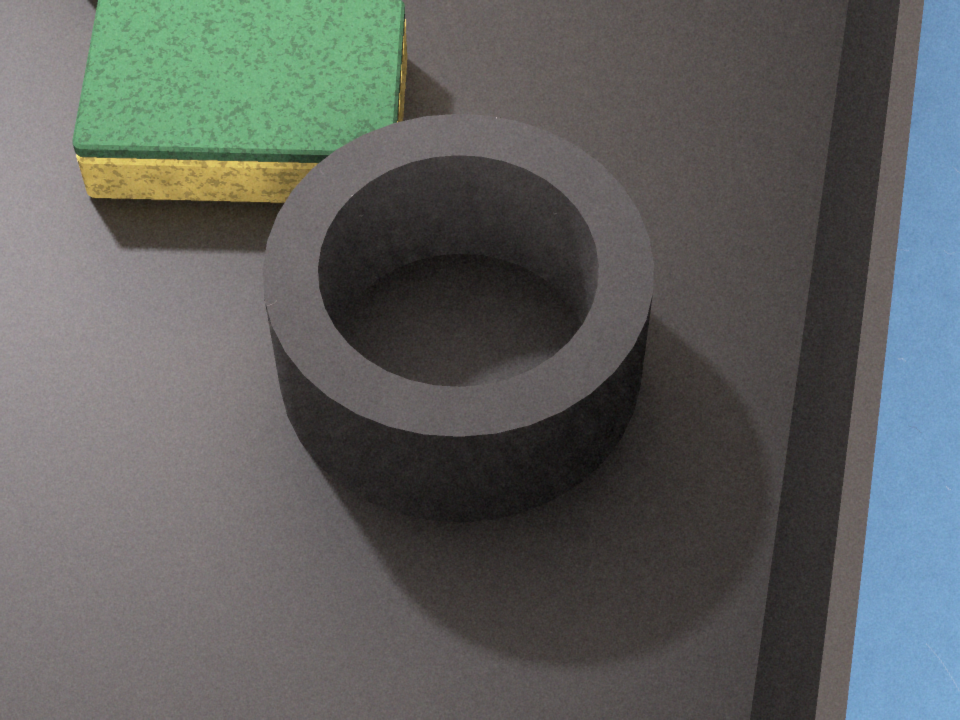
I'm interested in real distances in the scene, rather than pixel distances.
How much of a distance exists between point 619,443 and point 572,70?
0.453ft

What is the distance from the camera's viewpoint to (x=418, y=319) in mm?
569

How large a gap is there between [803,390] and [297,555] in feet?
0.475

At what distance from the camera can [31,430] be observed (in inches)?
21.63

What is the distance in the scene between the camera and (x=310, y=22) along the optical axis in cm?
59.5

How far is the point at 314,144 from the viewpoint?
56.9 cm

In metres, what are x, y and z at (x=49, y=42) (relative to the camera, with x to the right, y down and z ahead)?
(-0.140, -0.103, 0.626)

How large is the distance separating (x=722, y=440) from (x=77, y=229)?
0.205m

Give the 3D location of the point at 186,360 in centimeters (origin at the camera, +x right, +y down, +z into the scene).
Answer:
(-8.6, 0.0, 56.2)

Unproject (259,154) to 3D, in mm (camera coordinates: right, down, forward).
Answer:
(-65, -61, 569)

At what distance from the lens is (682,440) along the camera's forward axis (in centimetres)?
54.7

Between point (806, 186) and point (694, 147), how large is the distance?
37mm

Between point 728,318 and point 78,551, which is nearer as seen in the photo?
point 78,551

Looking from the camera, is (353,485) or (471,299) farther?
(471,299)

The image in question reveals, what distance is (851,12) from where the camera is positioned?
1.981ft

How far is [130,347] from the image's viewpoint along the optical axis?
22.21 inches

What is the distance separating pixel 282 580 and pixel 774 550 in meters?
0.134

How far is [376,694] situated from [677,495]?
0.101 m

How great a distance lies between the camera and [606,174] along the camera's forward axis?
0.537 metres

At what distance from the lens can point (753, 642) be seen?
1.687 feet
